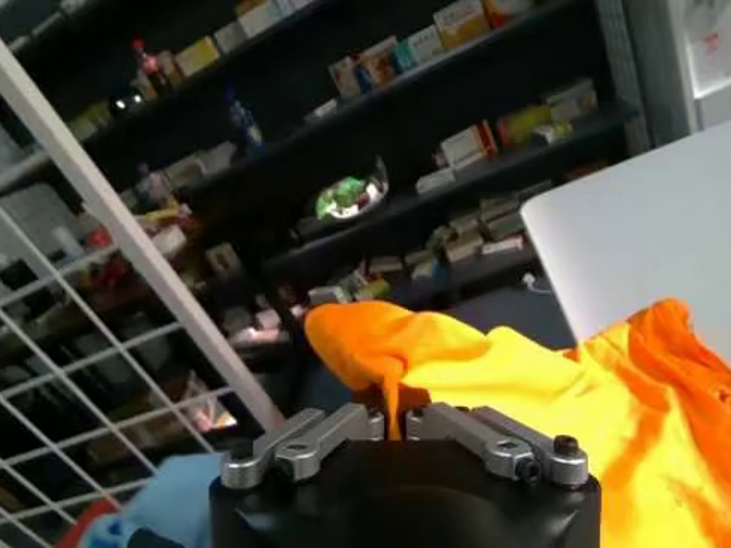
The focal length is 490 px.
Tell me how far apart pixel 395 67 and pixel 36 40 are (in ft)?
3.691

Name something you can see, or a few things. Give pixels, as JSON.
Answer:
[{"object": "orange fabric", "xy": [554, 387]}]

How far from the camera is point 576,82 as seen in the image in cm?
160.6

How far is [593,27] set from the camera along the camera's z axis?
1.567 metres

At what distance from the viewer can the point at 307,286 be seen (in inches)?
84.38

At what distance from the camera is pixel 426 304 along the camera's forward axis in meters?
1.826

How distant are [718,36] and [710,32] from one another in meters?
0.026

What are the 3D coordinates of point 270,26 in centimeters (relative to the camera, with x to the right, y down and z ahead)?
(-28.2, -73.2, 145.6)

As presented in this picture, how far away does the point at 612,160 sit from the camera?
1.702m

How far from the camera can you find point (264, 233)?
191.6 centimetres

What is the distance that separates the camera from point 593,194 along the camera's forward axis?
1.808 ft

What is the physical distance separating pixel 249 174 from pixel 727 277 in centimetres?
175.6

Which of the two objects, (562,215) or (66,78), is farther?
(66,78)

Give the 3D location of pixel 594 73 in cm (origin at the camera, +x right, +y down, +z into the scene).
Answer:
(75.8, -66.0, 163.1)

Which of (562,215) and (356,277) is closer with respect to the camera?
(562,215)

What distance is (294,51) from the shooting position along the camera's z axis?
5.560ft

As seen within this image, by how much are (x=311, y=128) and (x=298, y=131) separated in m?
0.047

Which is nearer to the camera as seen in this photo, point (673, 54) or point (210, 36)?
point (673, 54)
